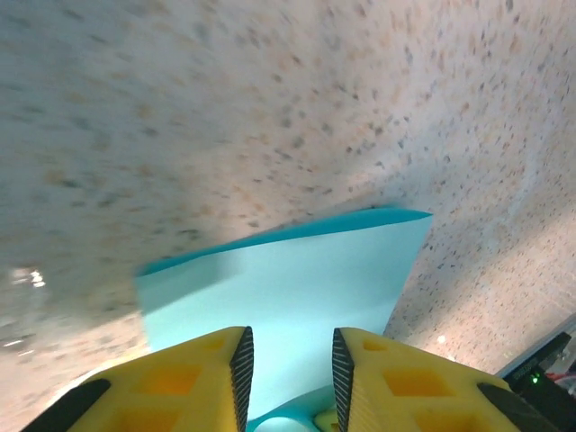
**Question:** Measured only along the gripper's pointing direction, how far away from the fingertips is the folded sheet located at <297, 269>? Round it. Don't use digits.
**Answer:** Three centimetres

